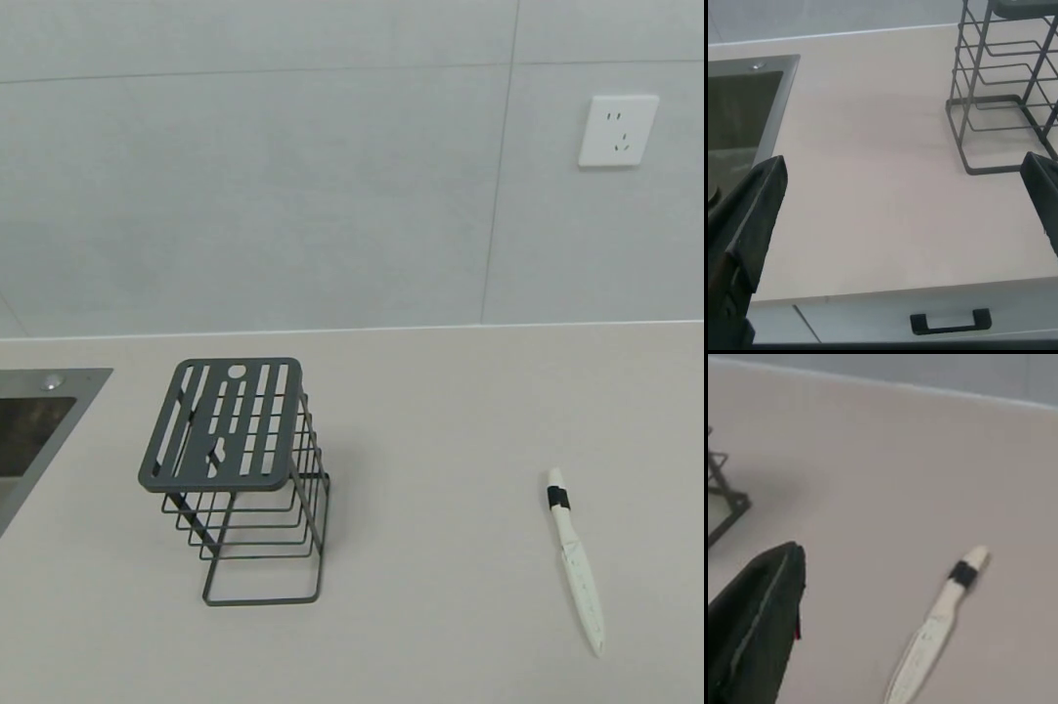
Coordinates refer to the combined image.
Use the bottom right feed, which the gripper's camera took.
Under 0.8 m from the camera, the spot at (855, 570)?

yes

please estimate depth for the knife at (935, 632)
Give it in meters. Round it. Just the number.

0.48

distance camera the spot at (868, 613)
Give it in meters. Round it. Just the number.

0.51

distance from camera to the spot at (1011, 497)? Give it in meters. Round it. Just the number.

0.61

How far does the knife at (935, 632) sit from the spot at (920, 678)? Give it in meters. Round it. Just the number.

0.05

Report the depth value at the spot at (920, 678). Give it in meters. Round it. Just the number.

0.45

